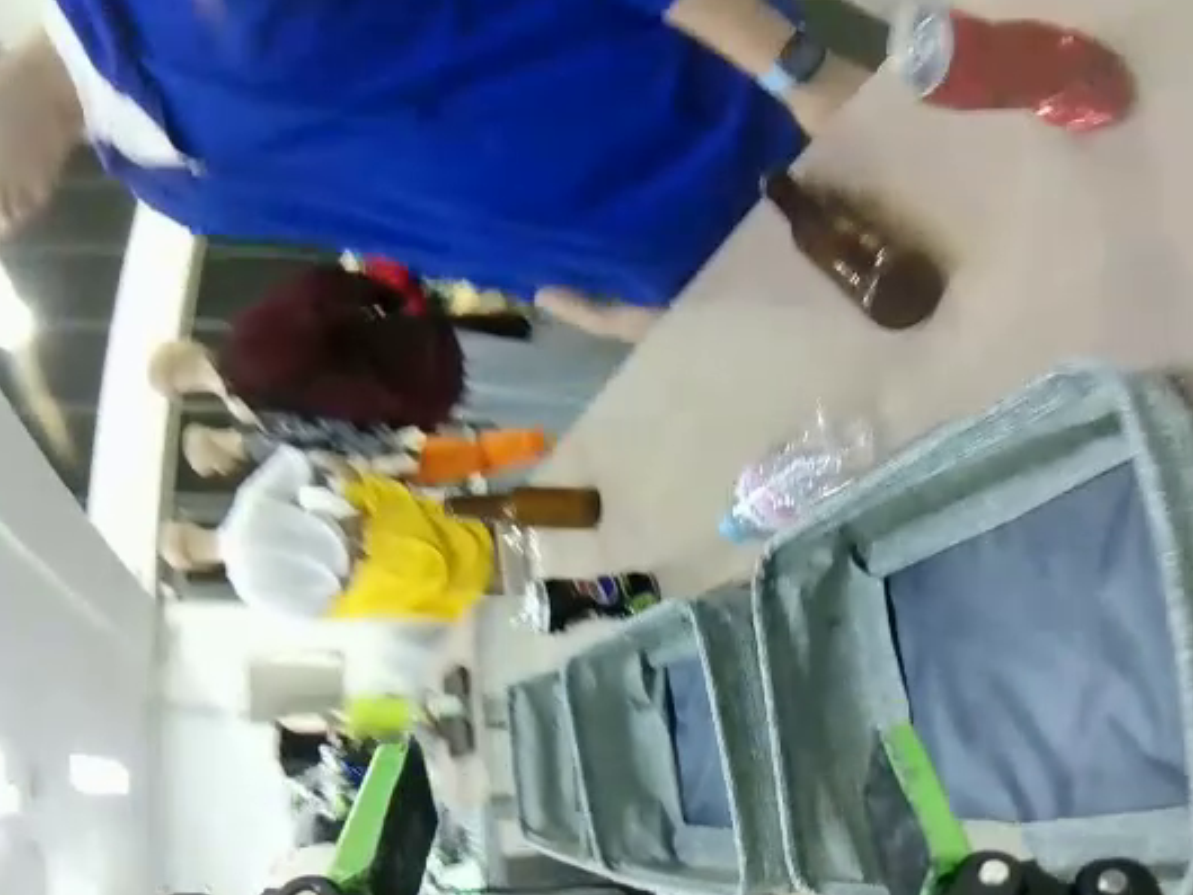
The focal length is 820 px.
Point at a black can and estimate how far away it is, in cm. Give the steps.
Pixel: (558, 603)
Endpoints: (523, 607), (658, 598)
Apparent size = √((658 − 523)² + (607 − 598)²) = 135 px
Physical size ≈ 13.8 cm
Distance = focal length × physical size ÷ apparent size = 820 × 13.8 ÷ 135 = 83.8 cm
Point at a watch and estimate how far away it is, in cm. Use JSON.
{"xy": [801, 55], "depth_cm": 52.0}
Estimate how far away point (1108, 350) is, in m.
0.346
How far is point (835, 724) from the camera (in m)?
0.502
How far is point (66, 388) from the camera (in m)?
4.352
